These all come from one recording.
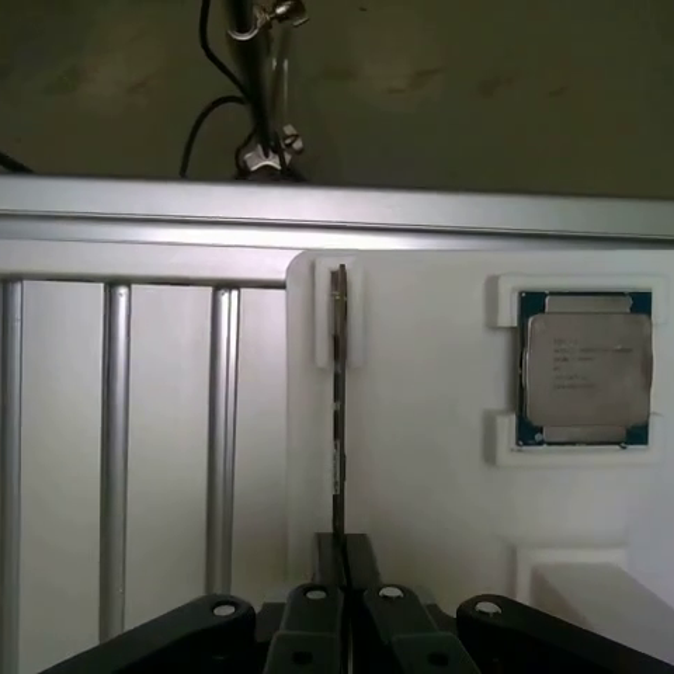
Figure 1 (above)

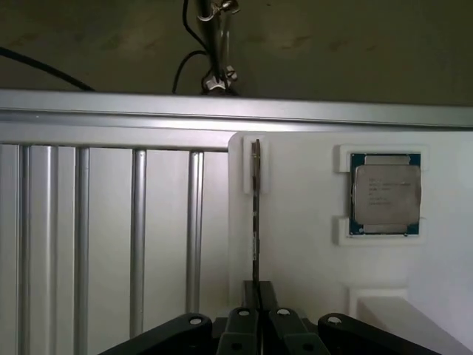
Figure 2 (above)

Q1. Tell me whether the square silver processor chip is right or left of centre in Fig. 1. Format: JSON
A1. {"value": "right"}

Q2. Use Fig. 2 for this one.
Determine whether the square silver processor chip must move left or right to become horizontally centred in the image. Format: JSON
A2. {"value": "left"}

